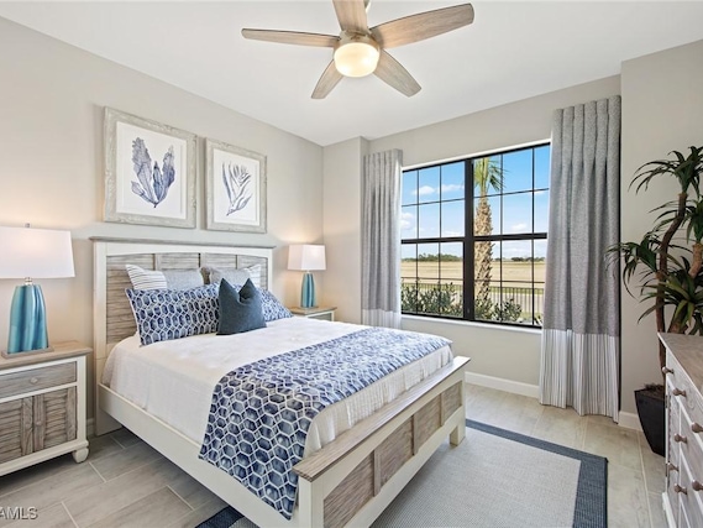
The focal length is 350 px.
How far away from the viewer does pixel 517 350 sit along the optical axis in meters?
3.46

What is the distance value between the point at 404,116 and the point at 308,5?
1.84m

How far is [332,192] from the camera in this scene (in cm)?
464

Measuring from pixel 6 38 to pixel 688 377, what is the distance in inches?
157

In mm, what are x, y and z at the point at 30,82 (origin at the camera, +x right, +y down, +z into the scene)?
(-2155, -1218, 2328)

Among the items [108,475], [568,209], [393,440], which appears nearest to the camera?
[393,440]

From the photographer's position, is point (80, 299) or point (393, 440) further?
point (80, 299)

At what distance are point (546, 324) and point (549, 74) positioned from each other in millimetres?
2127

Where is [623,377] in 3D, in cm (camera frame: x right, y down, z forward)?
(213, 89, 278)

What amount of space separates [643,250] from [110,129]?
3.94 meters

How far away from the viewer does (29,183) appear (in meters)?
2.32

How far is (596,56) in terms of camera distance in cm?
267

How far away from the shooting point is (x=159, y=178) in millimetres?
2975

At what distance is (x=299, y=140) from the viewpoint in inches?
172

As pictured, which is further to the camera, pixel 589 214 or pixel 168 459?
pixel 589 214

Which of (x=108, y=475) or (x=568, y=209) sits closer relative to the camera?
(x=108, y=475)

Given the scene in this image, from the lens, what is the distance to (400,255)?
423 cm

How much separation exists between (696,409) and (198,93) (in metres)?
3.87

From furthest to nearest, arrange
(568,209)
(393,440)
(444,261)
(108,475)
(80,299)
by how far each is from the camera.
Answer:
(444,261)
(568,209)
(80,299)
(108,475)
(393,440)

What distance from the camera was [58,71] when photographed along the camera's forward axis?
2443mm

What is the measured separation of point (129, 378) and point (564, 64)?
3901 mm

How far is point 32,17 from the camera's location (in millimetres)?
2226

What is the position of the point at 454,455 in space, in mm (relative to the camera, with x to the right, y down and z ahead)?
(683, 1276, 2351)
